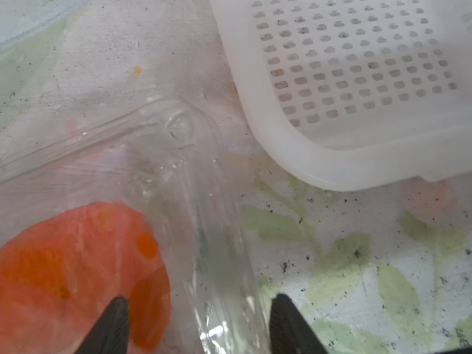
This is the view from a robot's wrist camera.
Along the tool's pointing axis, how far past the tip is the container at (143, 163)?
11.5 centimeters.

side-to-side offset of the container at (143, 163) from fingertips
3.9 centimeters left.

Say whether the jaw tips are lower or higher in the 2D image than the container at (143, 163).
Lower.

